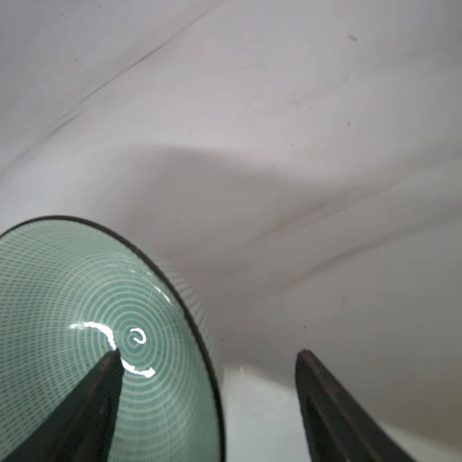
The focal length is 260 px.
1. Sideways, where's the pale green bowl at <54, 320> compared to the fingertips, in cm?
left 7.3 centimeters
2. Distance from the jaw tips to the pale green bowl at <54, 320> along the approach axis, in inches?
1.2 inches
